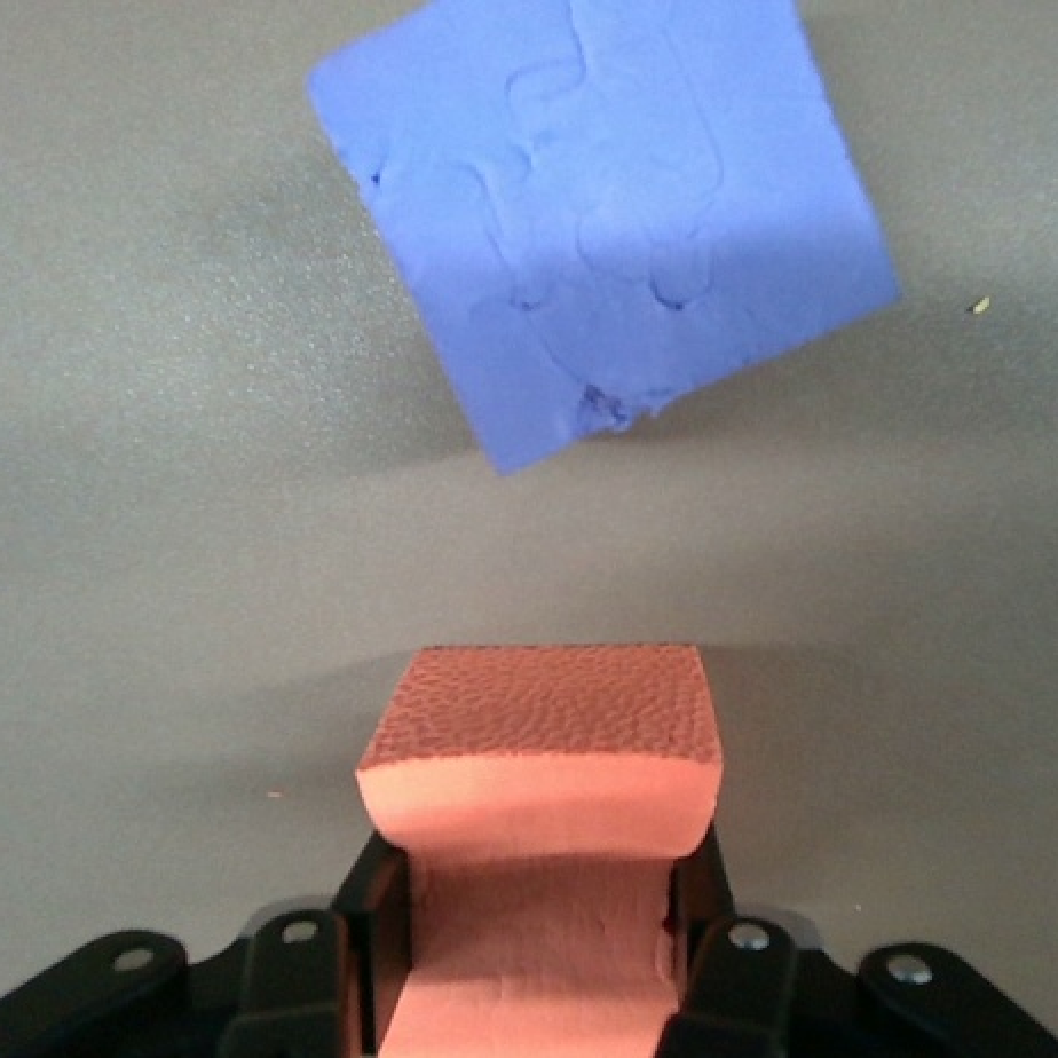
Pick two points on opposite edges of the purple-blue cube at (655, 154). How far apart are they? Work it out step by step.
Actual size ~ 5.9 cm
Edge pixels: (399, 273), (821, 78)
Apparent size = sqrt((821 - 399)**2 + (273 - 78)**2) = 465 px
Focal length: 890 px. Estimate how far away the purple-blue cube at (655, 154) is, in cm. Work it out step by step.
Distance from the camera = focal length * actual size / apparent size = 890 * 5.9 / 465 = 11.3 cm
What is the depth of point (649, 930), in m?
0.14
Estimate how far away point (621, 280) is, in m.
0.11
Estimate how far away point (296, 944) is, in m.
0.11
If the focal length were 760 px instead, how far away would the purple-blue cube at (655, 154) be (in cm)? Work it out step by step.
Distance from the camera = focal length * actual size / apparent size = 760 * 5.9 / 465 = 9.6 cm
